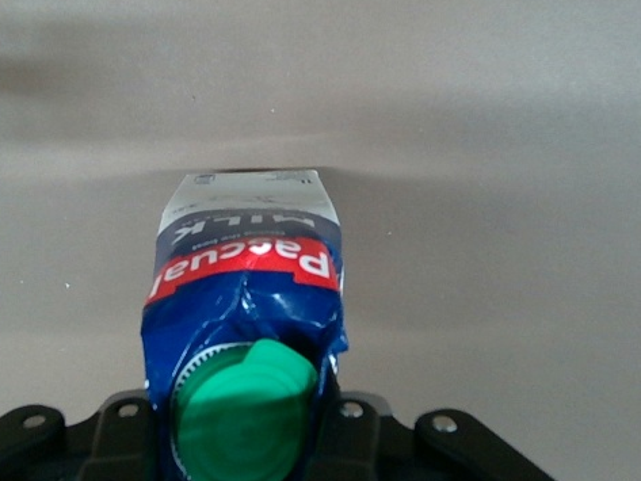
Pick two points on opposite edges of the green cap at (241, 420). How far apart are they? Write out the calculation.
Real size ≈ 3.0 cm
Edges: (171, 420), (309, 420)
Apparent size = 309 − 171 = 138 px
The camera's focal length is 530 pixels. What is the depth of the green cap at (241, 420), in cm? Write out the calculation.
Distance = focal length × real size ÷ apparent size = 530 × 3.0 ÷ 138 = 11.5 cm
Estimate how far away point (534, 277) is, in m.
0.352
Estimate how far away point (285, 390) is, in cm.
11.4
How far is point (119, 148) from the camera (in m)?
0.328
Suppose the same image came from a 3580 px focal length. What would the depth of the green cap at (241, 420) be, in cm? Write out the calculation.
Distance = focal length × real size ÷ apparent size = 3580 × 3.0 ÷ 138 = 77.8 cm
